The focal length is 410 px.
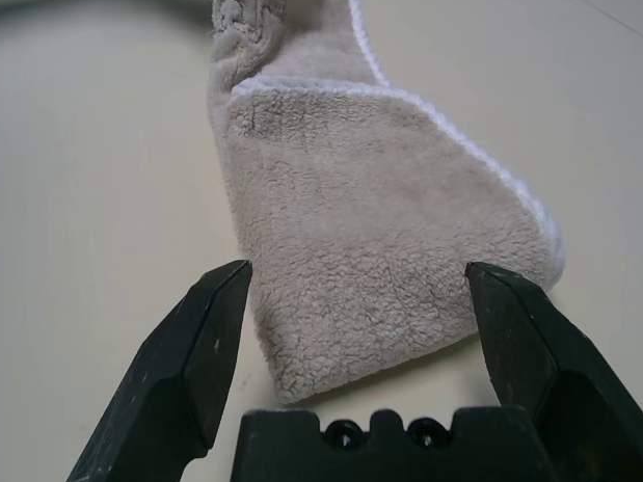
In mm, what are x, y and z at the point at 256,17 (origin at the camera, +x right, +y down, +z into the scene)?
(-48, -165, 298)

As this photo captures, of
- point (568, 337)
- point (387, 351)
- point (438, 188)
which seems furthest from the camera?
point (438, 188)

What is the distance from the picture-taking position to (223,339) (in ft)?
0.33

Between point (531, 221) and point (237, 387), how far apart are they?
131mm

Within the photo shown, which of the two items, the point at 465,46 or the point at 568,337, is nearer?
the point at 568,337

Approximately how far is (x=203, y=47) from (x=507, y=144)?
0.733ft

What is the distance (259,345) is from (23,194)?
13.9 cm

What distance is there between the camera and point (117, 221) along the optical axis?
0.19 meters

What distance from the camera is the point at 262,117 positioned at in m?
0.21

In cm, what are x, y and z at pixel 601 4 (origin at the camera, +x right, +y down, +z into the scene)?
(29.8, -25.2, 43.5)

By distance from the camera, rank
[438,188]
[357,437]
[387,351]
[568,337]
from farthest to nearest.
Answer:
[438,188] > [387,351] > [568,337] > [357,437]

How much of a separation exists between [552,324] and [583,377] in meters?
0.01

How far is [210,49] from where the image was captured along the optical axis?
0.30 metres

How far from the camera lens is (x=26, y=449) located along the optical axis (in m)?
0.13

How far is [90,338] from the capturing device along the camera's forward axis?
153 millimetres

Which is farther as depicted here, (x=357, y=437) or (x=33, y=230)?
(x=33, y=230)

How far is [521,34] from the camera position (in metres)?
0.37

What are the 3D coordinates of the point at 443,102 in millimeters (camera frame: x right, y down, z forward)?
(84, -96, 282)

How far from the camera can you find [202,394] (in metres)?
0.08

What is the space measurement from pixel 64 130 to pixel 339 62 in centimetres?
18.4

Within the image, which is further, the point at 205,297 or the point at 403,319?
the point at 403,319

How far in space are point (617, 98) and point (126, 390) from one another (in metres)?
0.38

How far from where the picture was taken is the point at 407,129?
0.22 metres
